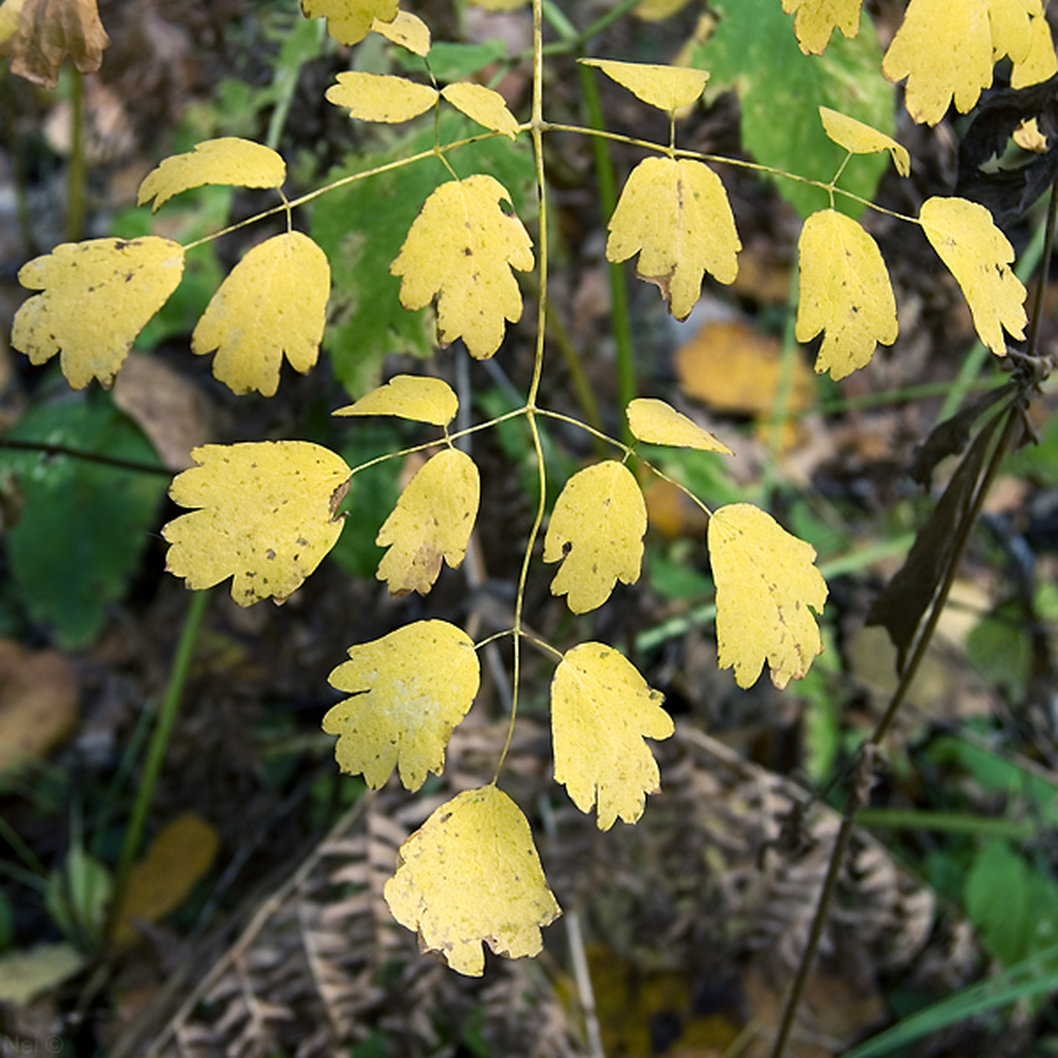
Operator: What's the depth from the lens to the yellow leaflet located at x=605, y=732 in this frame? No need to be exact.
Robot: The depth is 18 cm.
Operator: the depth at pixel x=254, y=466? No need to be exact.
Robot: 19 cm from the camera.
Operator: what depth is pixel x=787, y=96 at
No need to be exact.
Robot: Around 25 cm.
